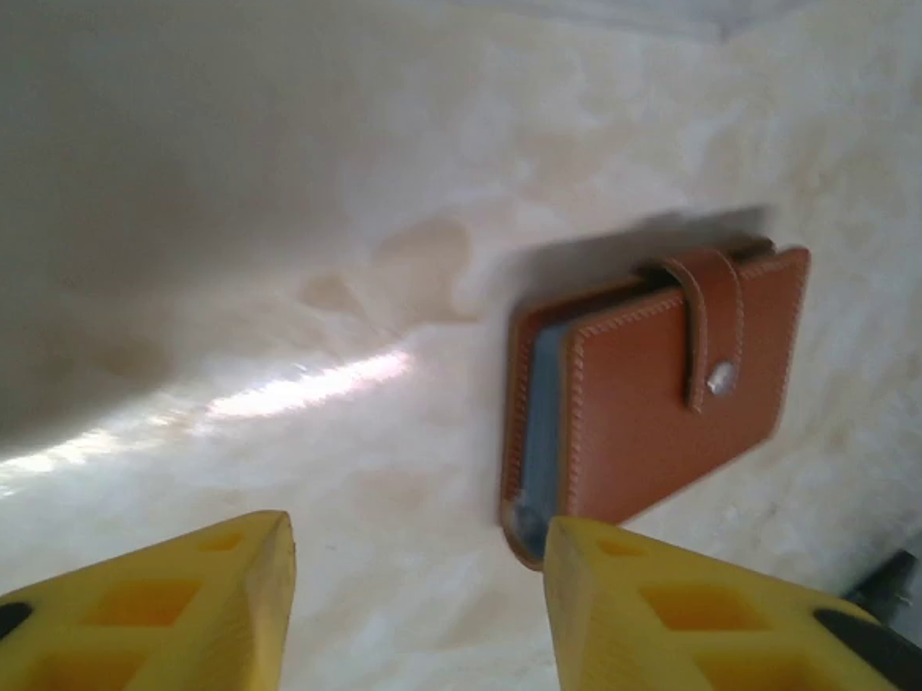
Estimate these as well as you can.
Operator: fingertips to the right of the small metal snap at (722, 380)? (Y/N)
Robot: N.
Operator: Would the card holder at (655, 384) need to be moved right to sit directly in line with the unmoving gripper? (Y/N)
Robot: N.
